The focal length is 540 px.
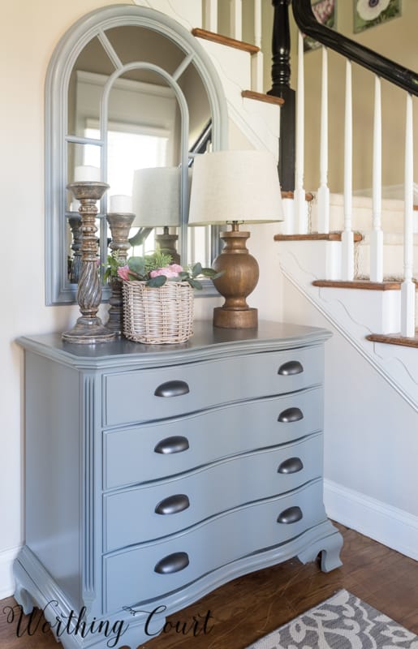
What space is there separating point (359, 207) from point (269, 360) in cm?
142

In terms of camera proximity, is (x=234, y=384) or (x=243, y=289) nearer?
(x=234, y=384)

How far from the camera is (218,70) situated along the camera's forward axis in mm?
2197

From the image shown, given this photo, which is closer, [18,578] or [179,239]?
[18,578]

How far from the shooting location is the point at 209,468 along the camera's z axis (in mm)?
1583

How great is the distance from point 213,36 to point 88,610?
2.08 metres

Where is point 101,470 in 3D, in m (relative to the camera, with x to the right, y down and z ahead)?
(-0.27, 0.37, 1.37)

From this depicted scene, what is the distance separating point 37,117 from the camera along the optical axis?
175cm

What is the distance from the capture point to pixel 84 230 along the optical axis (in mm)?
1586

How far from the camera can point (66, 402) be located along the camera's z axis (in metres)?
1.47

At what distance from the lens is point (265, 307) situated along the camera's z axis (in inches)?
94.6

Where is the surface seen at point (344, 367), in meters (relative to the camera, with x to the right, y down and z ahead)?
(0.56, 0.18, 2.22)

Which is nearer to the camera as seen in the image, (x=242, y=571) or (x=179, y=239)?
(x=242, y=571)

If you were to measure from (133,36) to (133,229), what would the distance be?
0.70 meters

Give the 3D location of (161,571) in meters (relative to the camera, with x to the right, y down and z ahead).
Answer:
(-0.13, 0.68, 1.48)

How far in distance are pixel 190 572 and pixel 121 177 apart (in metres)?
1.31

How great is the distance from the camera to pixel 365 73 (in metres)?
3.30

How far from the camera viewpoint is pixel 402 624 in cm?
161

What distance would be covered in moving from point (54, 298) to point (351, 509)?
1442 mm

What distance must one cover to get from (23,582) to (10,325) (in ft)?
2.66

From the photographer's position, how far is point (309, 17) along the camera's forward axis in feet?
7.54
